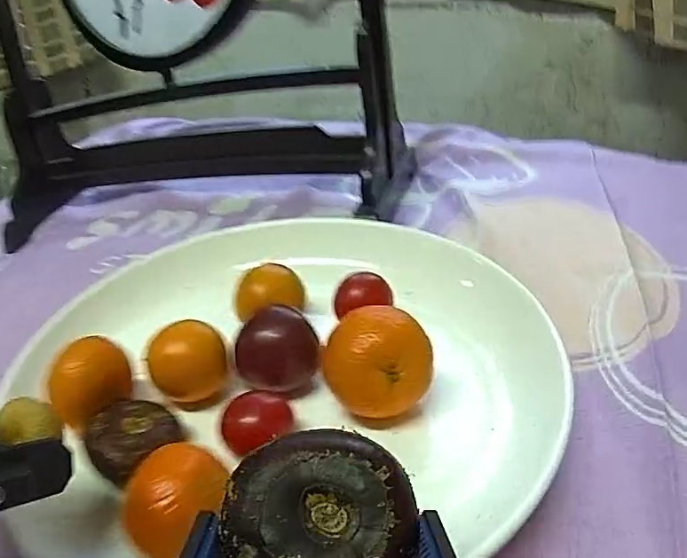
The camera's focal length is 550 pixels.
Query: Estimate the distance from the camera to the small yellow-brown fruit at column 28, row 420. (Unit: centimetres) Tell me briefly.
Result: It's about 15.6 centimetres away.
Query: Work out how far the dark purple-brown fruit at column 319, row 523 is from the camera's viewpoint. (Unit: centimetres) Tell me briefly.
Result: Roughly 10.1 centimetres from the viewpoint.
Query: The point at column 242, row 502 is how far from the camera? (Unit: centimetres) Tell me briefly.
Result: About 10.3 centimetres.
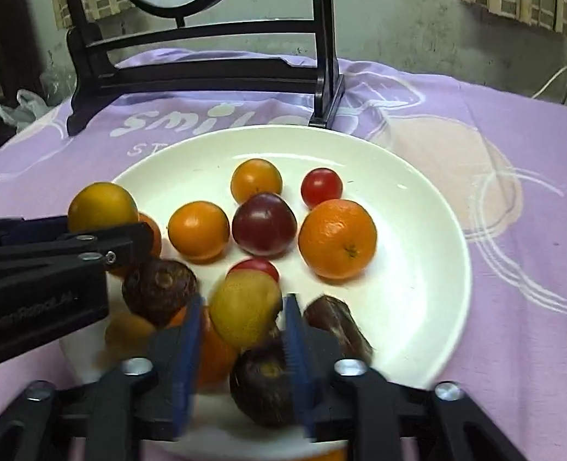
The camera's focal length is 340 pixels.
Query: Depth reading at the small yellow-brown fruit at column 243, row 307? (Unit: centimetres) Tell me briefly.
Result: Roughly 11.0 centimetres.
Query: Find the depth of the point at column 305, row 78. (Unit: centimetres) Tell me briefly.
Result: 34.3 centimetres or so.
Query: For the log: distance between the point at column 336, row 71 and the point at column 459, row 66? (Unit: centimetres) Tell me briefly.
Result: That's roughly 69.6 centimetres.
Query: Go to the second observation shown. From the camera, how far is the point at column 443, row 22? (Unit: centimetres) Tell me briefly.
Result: The depth is 72.0 centimetres.
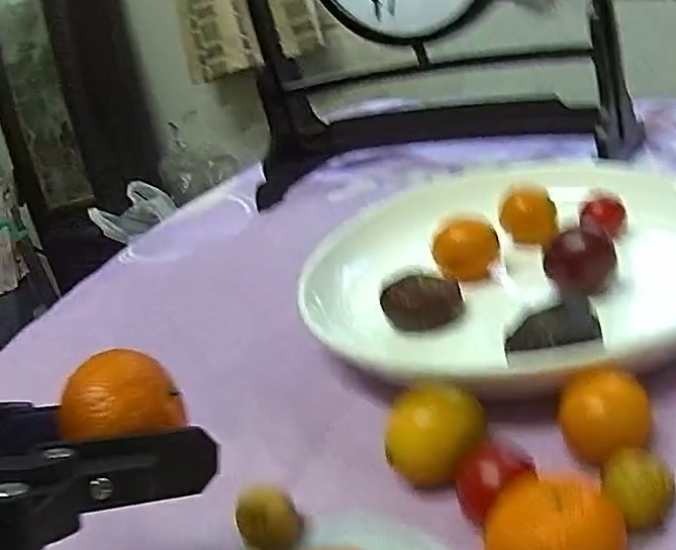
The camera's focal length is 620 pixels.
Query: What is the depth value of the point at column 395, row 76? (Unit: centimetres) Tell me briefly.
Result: Roughly 58.2 centimetres from the viewpoint.
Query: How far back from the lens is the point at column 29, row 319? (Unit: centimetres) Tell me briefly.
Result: Maybe 190.2 centimetres.
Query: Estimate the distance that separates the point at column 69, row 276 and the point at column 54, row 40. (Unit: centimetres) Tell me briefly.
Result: 79.0 centimetres
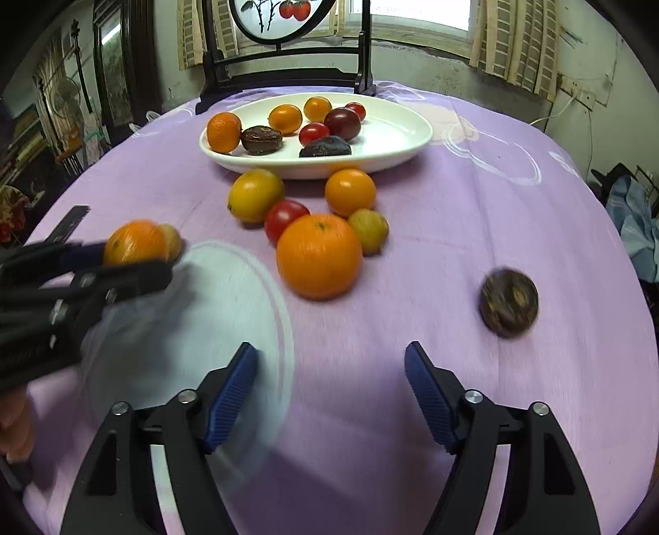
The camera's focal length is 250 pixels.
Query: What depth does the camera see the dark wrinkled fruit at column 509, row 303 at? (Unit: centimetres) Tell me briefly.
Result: Looks like 11.7 centimetres.
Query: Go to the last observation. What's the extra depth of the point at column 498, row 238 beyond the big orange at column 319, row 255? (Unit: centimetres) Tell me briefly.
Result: Depth difference is 4.8 centimetres.
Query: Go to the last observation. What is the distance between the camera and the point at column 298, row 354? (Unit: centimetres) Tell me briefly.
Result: About 12.2 centimetres from the camera.
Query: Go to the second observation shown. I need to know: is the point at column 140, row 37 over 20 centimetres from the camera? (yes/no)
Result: Yes.
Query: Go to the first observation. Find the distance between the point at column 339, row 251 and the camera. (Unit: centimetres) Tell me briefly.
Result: Depth: 32.3 centimetres.
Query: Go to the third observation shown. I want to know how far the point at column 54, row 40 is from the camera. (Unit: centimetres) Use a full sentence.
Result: The camera is 149.2 centimetres from the point at column 54, row 40.
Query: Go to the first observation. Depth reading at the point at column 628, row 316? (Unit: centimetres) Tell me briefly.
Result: Estimated at 26.3 centimetres.
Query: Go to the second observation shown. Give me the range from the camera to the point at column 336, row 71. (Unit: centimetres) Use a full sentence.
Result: The camera is 35.3 centimetres from the point at column 336, row 71.
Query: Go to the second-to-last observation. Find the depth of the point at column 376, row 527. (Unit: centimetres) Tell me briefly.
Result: About 22.8 centimetres from the camera.
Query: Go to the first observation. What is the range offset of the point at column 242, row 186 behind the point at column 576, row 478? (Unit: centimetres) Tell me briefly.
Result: Something like 26.8 centimetres.
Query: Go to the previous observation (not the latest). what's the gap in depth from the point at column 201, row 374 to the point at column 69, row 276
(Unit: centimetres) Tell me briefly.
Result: by 157.4 centimetres
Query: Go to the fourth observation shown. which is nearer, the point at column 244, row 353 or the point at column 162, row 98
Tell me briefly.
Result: It's the point at column 244, row 353.
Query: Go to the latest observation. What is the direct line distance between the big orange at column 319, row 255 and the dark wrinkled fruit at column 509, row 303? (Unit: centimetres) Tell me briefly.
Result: Roughly 10.8 centimetres in a straight line.
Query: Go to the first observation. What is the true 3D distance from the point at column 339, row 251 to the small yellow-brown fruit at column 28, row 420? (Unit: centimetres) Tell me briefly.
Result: Straight line: 20.5 centimetres.
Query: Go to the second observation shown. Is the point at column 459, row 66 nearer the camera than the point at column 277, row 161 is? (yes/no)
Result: No.
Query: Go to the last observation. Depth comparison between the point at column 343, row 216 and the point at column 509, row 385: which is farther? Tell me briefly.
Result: Probably the point at column 343, row 216.
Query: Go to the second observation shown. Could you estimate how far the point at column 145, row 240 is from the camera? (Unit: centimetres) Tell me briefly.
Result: Close to 14.8 centimetres.
